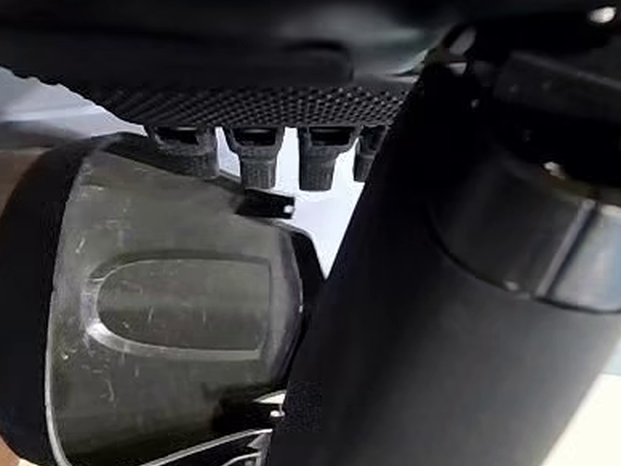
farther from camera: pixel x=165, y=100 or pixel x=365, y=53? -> That's pixel x=165, y=100.
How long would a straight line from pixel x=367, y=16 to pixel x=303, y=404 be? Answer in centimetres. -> About 6.3 centimeters.
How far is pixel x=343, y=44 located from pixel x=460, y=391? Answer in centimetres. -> Around 4.9 centimeters.
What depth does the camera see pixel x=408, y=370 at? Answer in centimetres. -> I'd say 7.1 centimeters.
